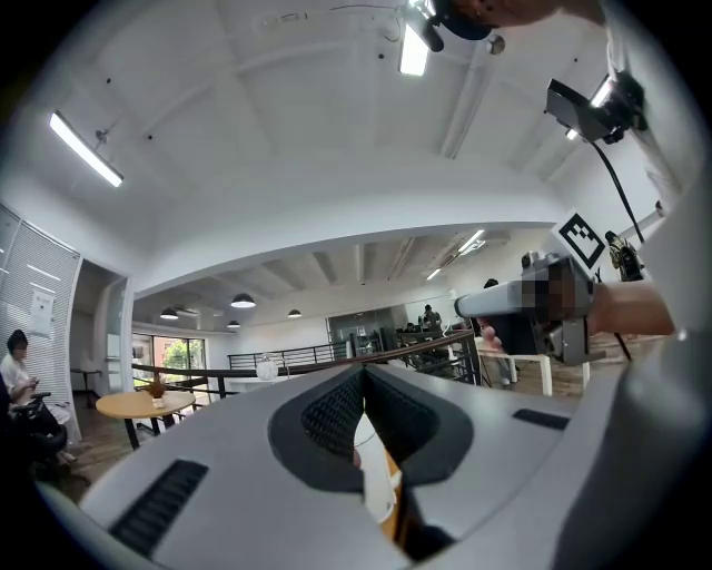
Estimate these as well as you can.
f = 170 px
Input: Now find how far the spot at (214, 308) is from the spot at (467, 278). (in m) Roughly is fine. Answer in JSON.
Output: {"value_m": 9.2}
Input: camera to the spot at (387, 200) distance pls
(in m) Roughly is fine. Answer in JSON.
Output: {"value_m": 1.8}
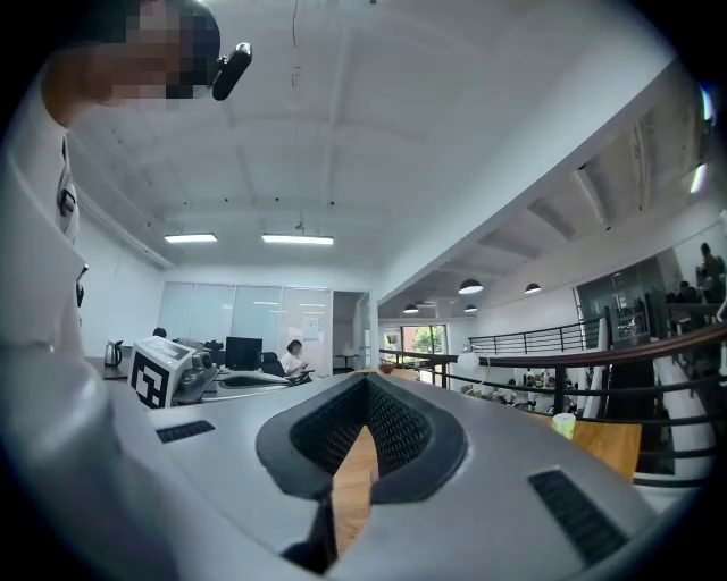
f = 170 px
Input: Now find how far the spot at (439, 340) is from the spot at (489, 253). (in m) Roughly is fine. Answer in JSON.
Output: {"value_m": 4.5}
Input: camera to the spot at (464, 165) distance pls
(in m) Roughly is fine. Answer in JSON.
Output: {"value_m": 1.4}
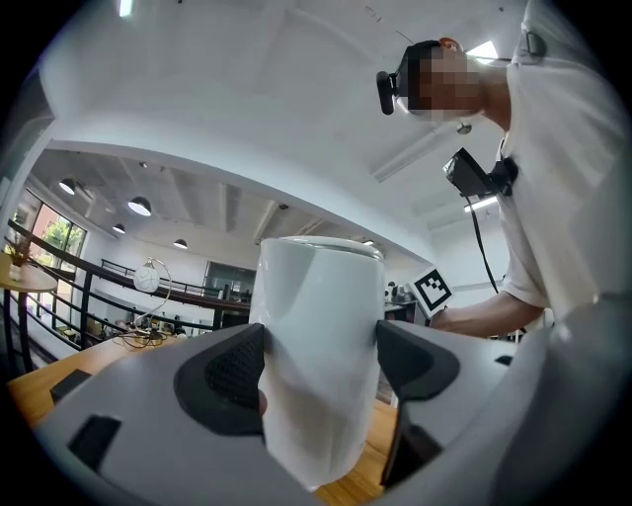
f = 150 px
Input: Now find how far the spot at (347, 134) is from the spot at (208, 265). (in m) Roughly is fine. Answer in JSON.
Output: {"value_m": 6.6}
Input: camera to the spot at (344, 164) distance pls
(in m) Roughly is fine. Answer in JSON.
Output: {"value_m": 2.2}
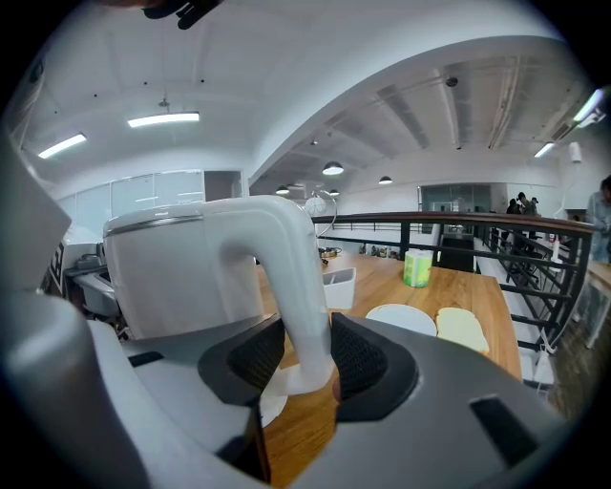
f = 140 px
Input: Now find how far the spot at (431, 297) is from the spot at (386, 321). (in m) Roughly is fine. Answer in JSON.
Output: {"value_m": 0.2}
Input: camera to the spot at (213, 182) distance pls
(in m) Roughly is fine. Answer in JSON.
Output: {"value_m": 3.2}
